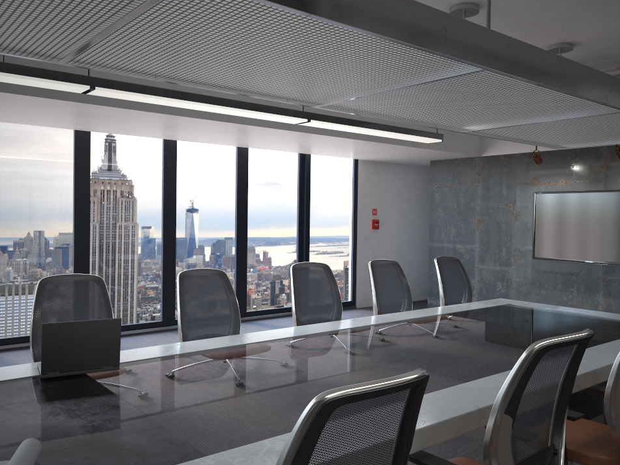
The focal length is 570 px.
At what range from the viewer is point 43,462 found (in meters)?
1.86

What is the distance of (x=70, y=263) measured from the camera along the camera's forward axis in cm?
698

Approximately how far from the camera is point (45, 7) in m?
2.12

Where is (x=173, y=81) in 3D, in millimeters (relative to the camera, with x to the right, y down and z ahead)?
(-762, -844, 3202)

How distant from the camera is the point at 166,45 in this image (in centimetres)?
257

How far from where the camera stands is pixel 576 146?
576cm

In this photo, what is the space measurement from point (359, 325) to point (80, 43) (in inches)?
107

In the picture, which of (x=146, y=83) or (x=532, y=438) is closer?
(x=532, y=438)

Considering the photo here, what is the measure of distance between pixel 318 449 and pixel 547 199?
7334 millimetres

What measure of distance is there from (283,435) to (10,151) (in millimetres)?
5757

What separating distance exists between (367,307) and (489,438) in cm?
798

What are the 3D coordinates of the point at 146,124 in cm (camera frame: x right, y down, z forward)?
(-179, -118, 628)

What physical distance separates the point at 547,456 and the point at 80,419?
180 centimetres

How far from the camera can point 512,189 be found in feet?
27.9

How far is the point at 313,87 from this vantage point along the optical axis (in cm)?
337

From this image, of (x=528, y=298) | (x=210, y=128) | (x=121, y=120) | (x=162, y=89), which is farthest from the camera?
(x=528, y=298)

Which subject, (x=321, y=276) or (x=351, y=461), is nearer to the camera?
(x=351, y=461)

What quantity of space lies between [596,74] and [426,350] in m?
1.99

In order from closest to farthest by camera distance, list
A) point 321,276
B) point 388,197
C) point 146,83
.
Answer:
point 321,276 < point 146,83 < point 388,197

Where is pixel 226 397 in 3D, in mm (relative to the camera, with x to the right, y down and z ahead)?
(-370, 733, 2549)

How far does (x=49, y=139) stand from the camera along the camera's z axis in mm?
6783

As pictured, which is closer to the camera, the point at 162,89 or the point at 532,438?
the point at 532,438

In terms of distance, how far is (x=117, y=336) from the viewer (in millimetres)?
2916
